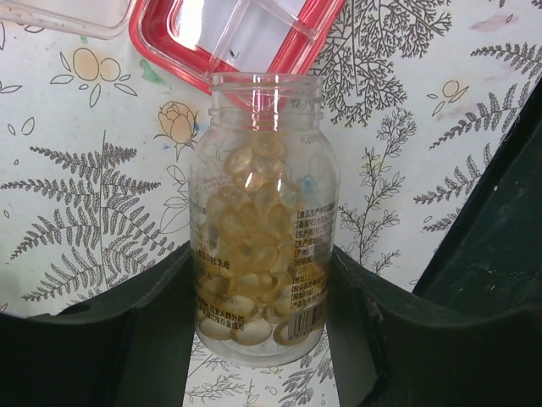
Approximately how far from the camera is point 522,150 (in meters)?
0.169

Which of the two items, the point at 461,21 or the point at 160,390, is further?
the point at 461,21

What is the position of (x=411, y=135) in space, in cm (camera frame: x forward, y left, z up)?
(15.9, -7.1, 3.4)

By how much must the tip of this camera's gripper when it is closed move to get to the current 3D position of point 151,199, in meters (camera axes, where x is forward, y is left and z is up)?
(0.019, 0.056, 0.021)

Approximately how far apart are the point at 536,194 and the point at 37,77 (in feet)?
0.832

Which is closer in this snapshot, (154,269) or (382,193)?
(154,269)

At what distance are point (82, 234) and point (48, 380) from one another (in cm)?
14.3

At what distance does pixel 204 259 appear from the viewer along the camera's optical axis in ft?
0.348

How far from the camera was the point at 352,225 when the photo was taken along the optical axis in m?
0.180

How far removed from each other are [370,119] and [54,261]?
0.600ft

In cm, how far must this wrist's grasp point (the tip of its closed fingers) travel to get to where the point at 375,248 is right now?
7.5

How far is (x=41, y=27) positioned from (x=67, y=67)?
16 millimetres

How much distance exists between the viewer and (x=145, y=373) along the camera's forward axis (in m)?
0.078

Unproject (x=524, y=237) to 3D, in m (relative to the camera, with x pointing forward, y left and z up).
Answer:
(0.191, -0.151, -0.018)

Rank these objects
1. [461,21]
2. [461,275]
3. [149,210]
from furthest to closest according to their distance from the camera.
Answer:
[461,275] > [149,210] > [461,21]

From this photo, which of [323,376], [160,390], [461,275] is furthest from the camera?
[323,376]

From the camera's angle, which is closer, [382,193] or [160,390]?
[160,390]

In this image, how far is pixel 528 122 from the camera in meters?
0.163

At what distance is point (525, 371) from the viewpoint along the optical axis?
0.035 m

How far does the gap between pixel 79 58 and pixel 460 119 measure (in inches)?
6.83

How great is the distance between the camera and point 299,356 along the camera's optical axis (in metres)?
0.112

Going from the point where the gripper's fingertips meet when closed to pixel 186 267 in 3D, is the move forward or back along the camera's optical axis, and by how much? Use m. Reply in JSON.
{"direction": "back", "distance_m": 0.035}

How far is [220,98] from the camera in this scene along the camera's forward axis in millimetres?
98

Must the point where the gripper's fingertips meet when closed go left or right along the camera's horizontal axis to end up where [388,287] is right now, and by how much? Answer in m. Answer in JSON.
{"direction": "right", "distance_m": 0.035}

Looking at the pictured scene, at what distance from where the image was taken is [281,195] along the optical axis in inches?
3.77

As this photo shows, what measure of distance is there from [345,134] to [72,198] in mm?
139

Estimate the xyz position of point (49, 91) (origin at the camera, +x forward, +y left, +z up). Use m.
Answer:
(0.144, 0.094, 0.050)
